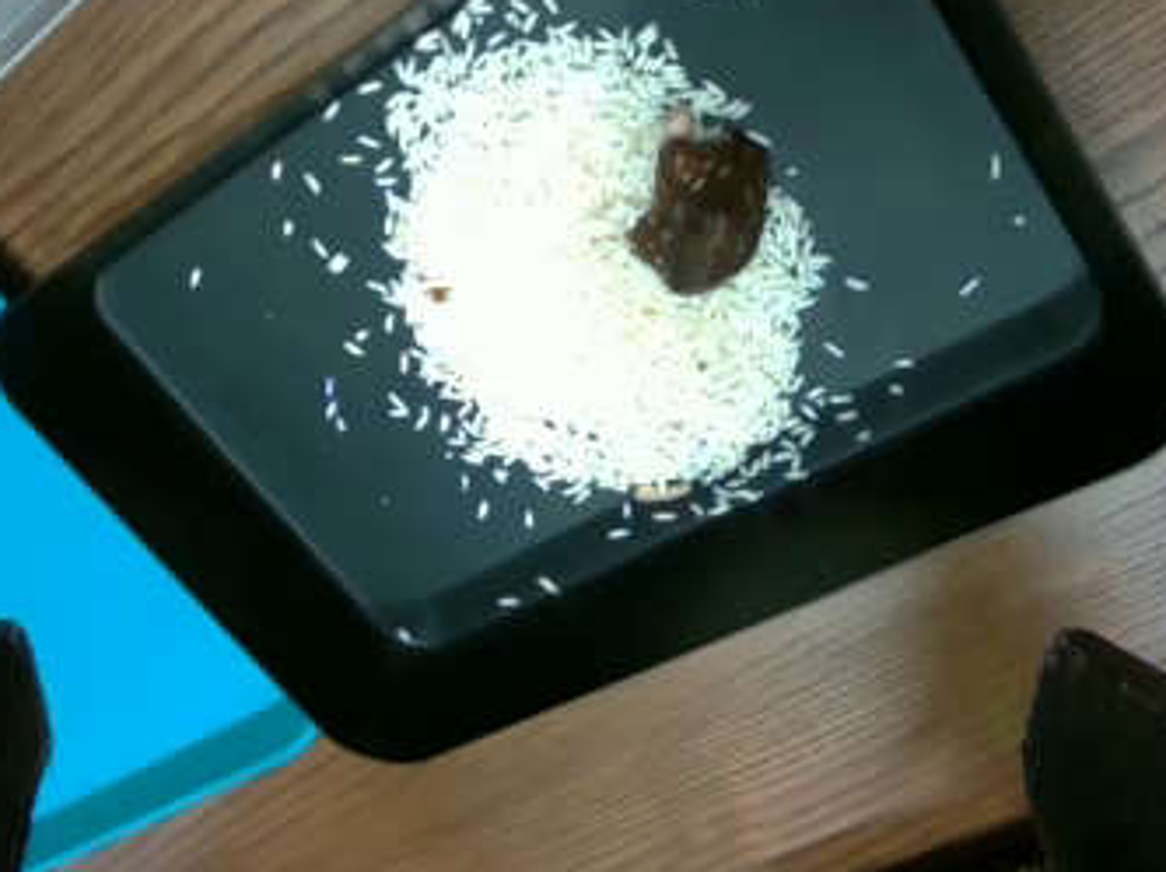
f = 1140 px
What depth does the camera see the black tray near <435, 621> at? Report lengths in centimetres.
38.2
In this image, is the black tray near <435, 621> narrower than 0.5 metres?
yes
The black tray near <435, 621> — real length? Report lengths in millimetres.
275
